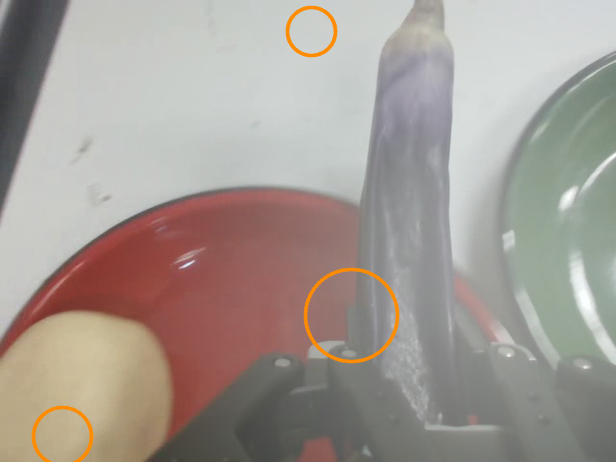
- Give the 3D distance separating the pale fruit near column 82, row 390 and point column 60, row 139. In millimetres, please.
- 156 mm.
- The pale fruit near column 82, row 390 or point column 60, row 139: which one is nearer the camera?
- The pale fruit near column 82, row 390.
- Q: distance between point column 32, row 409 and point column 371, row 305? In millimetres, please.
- 133 mm.
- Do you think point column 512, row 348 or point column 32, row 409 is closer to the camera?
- Point column 512, row 348.
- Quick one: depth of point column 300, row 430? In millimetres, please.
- 135 mm.
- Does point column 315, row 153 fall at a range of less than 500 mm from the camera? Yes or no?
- Yes.
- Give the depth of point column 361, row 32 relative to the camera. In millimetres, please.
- 323 mm.
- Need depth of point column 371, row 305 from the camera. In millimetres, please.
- 164 mm.
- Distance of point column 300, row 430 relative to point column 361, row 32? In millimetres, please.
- 246 mm.
